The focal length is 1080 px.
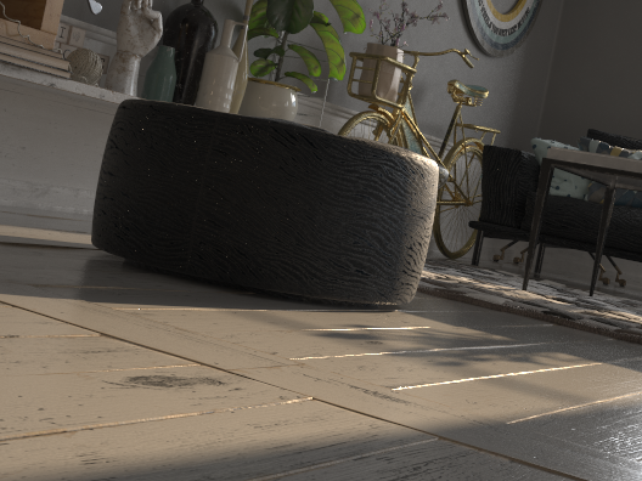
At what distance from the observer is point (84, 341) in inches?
50.8

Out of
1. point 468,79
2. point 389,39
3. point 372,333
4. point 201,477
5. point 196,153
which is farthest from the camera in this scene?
point 468,79

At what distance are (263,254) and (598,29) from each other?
493 cm

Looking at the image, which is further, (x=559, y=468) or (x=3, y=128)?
(x=3, y=128)

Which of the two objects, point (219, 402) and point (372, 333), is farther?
point (372, 333)

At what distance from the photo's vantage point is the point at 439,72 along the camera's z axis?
17.8ft

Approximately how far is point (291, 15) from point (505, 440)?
2901 mm

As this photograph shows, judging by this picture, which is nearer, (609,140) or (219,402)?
(219,402)

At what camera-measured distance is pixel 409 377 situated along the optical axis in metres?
1.46

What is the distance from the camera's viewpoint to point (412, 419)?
1163 millimetres

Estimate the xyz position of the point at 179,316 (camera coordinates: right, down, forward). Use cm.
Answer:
(-21, 11, 164)

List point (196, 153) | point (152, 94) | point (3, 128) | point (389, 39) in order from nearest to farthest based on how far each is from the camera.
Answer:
point (196, 153), point (3, 128), point (152, 94), point (389, 39)

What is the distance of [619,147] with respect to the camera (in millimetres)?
5216

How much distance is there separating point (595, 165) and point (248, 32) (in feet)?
4.56

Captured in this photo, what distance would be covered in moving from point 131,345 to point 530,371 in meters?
0.71

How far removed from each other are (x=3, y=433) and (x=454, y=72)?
4.92 meters

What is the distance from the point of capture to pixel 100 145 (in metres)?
3.60

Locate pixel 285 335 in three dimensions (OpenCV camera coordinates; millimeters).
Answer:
(-52, 141, 1625)

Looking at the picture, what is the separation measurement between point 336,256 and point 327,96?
263 centimetres

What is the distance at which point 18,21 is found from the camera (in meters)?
2.86

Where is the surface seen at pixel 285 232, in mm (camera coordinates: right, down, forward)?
(-67, -16, 2058)

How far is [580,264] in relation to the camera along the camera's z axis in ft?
21.0

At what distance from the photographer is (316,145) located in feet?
6.77
